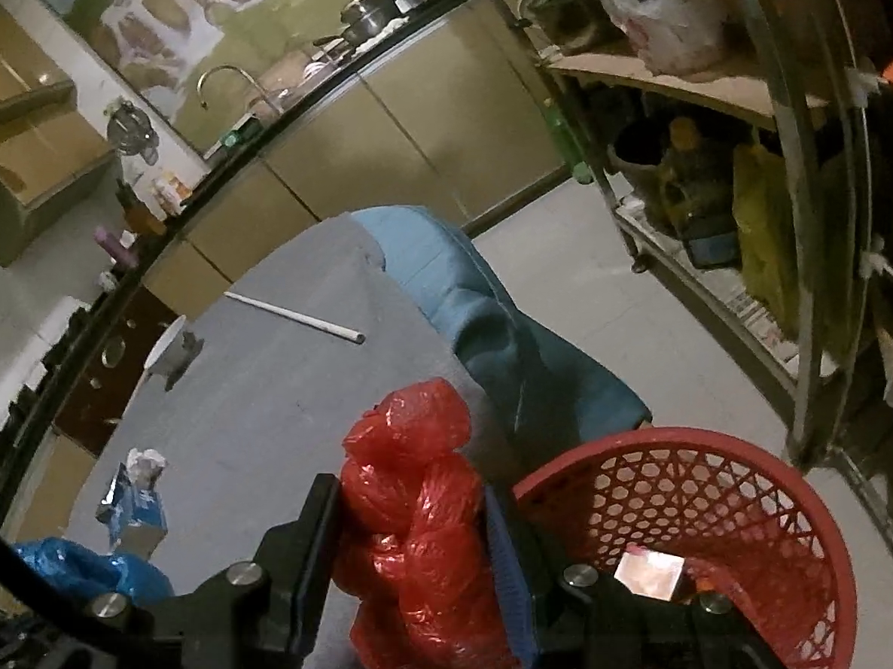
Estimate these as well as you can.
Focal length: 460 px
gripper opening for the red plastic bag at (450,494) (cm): 1.5
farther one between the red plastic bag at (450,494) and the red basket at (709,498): red basket
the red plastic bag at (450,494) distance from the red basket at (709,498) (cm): 22.6
